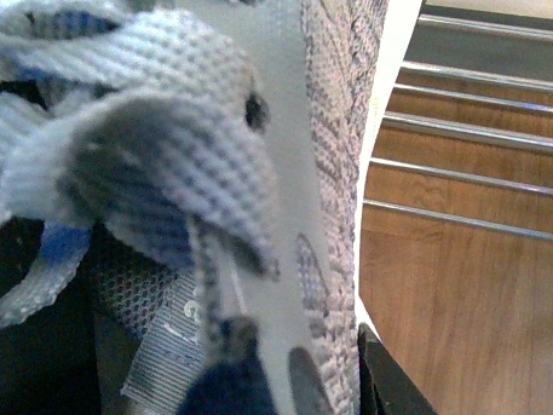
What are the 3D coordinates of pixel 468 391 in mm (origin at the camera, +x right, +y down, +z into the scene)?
(209, 199, 505)

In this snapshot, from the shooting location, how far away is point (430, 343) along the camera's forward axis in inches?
20.98

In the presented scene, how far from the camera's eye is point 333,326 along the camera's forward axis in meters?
0.071

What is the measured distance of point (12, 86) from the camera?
2.62 inches

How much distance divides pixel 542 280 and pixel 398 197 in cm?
19.5

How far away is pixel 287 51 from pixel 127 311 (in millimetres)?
53

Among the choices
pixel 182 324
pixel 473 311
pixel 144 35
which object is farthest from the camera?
pixel 473 311

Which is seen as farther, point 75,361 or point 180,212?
point 75,361

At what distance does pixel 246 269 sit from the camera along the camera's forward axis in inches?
2.31

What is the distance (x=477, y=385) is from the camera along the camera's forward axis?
1.663ft

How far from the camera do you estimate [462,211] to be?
604 mm

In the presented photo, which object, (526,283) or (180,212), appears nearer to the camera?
(180,212)

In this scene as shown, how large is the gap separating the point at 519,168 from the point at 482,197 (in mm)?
68

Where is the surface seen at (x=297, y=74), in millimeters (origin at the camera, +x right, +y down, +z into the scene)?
(3, -19, 71)

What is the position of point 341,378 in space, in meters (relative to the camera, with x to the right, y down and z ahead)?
(0.010, 0.026, 0.072)

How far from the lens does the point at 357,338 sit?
8.9 cm

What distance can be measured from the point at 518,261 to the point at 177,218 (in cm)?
59.2

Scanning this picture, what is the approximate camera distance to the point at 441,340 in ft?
1.749

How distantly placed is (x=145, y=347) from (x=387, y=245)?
0.529m

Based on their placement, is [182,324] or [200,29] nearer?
[200,29]

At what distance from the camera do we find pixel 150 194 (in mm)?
62

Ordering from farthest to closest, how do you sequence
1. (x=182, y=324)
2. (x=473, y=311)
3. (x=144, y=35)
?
(x=473, y=311) → (x=182, y=324) → (x=144, y=35)

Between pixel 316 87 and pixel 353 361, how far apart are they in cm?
4.4
